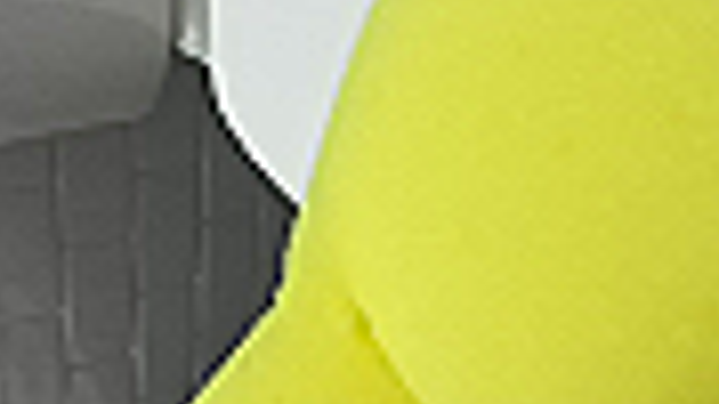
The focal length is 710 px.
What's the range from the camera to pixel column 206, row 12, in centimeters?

Relative to the camera, pixel column 206, row 12 sits at a depth of 58.8 centimeters.

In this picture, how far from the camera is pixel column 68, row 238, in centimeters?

From the viewpoint of this photo, pixel column 68, row 238 is 81.1 centimeters away.

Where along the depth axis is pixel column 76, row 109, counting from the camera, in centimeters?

The range from the camera to pixel column 76, row 109 is 60.2 centimeters.

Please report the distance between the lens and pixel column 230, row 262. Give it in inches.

Pixel column 230, row 262 lies at roughly 36.8 inches from the camera.

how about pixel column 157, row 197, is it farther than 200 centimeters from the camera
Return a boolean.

False

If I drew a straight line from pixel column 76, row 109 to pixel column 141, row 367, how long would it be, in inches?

The distance separating pixel column 76, row 109 and pixel column 141, row 367 is roughly 16.7 inches.

